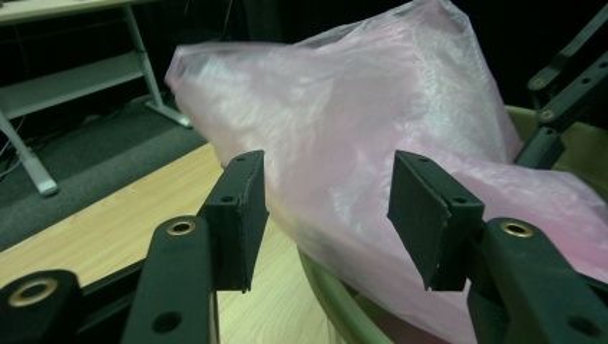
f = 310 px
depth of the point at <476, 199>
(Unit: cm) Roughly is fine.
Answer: 8 cm
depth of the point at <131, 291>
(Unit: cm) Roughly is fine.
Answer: 7 cm
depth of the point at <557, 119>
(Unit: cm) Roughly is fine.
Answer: 17 cm
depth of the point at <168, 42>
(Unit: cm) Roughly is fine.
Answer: 188 cm
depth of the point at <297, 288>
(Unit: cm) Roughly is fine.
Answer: 33 cm
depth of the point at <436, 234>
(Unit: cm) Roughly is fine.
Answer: 8 cm
